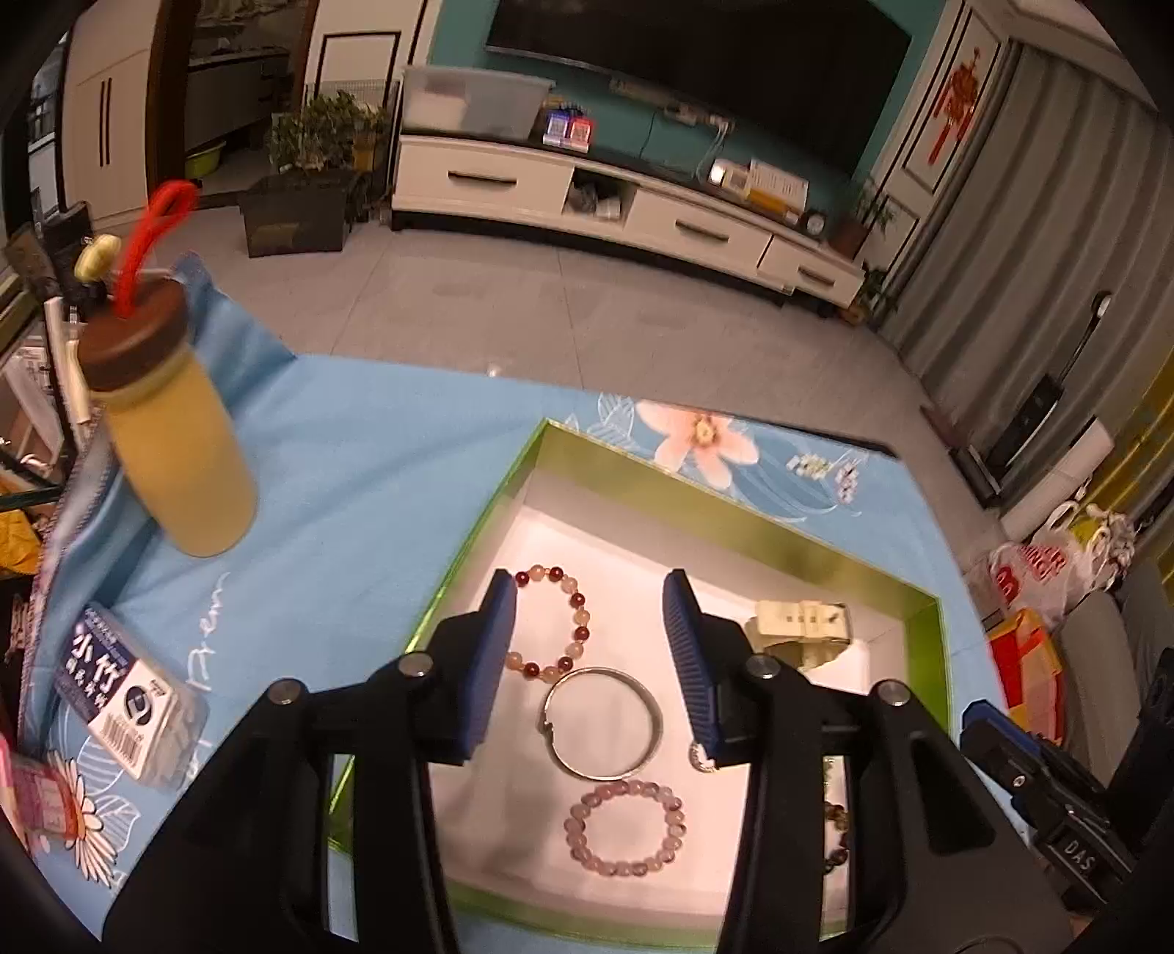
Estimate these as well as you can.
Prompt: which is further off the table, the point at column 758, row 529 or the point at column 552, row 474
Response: the point at column 758, row 529

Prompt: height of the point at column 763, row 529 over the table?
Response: 67 millimeters

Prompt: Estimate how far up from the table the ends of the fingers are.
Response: 105 millimeters

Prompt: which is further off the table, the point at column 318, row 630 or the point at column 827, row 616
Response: the point at column 827, row 616

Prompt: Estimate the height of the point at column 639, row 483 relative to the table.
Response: 60 millimeters

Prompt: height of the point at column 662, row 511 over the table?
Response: 48 millimeters

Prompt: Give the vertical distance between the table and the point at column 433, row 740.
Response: 144 millimeters

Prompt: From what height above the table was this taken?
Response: 223 millimeters

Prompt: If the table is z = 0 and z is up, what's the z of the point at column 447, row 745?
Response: 144 millimeters

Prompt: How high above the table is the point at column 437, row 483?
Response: 0 millimeters

